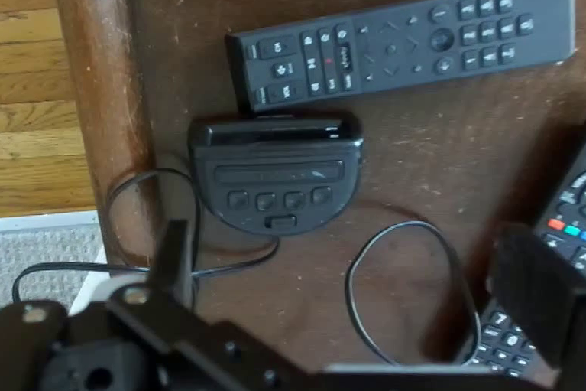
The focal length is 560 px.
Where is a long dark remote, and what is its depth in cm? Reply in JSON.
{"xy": [405, 40], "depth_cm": 29.8}
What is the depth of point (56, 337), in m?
0.101
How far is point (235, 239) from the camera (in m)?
0.369
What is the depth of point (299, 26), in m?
0.301
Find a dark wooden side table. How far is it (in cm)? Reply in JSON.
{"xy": [428, 151], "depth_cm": 34.3}
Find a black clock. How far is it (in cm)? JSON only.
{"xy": [277, 182], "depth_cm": 30.7}
